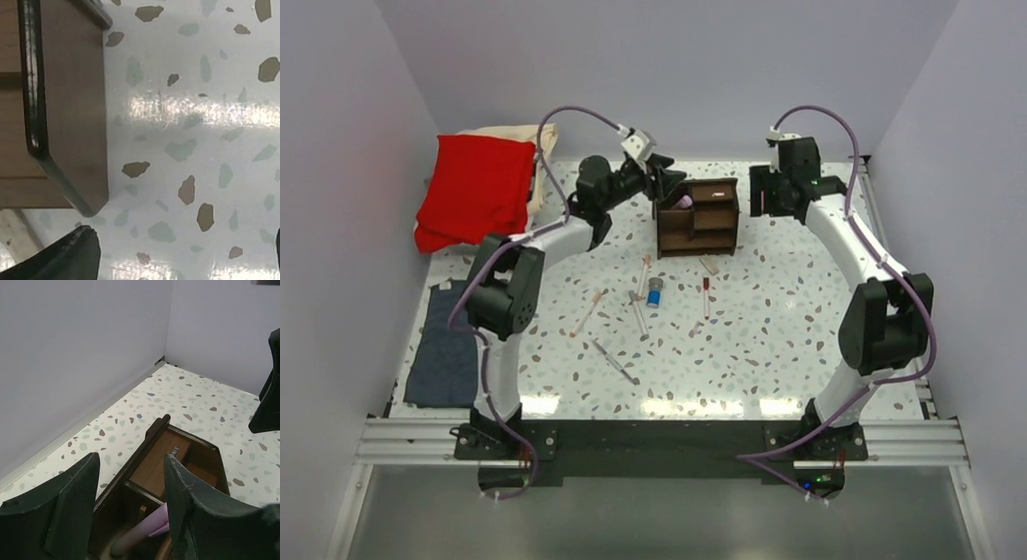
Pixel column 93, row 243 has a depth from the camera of 14 centimeters.
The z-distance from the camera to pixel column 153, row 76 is 31 centimeters.
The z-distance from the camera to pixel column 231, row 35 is 30 centimeters.
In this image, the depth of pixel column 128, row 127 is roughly 31 centimeters.
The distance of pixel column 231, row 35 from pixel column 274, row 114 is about 6 centimeters.
